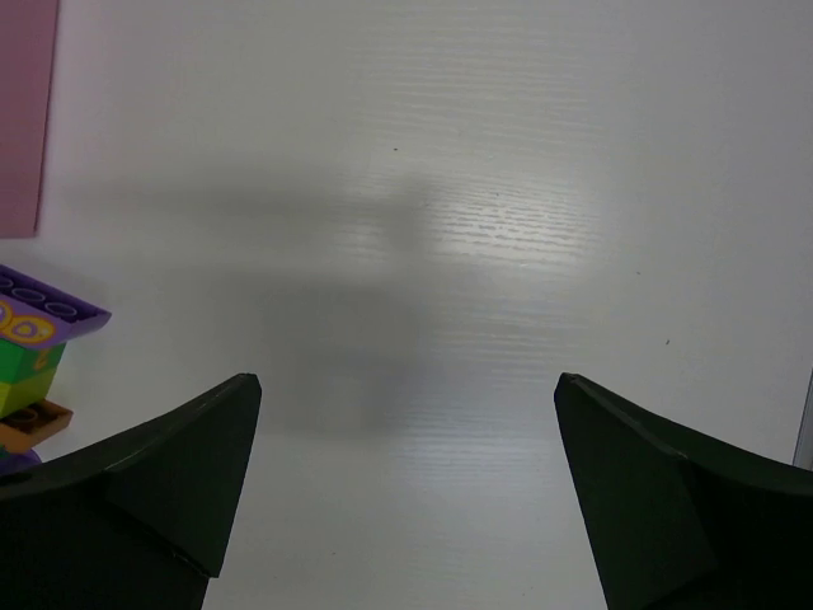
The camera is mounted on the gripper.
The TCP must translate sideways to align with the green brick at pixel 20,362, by 17.7 centimeters to the left.
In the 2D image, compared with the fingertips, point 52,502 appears lower.
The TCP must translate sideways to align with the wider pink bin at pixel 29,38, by 17.2 centimeters to the left.
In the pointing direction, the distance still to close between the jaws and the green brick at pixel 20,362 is 5.1 centimeters.
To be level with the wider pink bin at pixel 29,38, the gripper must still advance 16.2 centimeters.
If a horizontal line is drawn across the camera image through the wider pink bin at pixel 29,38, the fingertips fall below it.
